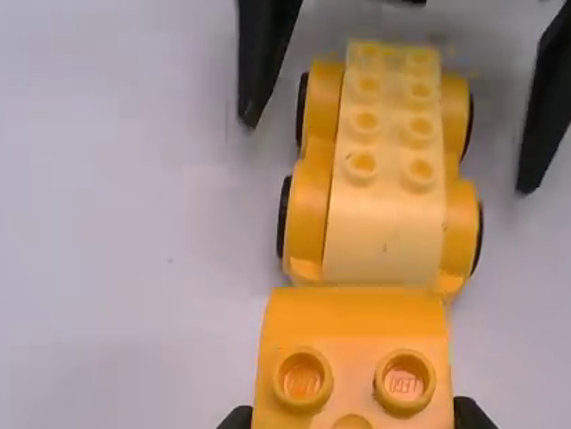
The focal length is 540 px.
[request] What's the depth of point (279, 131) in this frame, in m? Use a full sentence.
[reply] The depth of point (279, 131) is 0.209 m.
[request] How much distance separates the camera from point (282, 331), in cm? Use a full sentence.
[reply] The camera is separated from point (282, 331) by 9.0 cm.
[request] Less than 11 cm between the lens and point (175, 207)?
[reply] no
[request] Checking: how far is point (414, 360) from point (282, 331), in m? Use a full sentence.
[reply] The Euclidean distance from point (414, 360) to point (282, 331) measures 0.022 m.
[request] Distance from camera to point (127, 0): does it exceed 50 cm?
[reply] no
